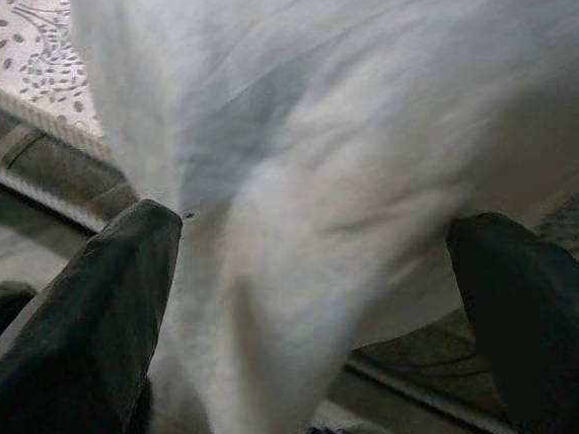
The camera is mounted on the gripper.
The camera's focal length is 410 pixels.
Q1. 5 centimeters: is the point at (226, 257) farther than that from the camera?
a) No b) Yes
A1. b

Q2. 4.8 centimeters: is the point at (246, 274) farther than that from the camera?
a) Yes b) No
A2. a

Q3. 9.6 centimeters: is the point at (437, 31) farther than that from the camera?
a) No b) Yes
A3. a

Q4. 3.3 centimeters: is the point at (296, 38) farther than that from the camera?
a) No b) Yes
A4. b

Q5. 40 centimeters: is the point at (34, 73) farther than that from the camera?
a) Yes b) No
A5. b

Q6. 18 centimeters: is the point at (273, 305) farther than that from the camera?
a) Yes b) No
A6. b

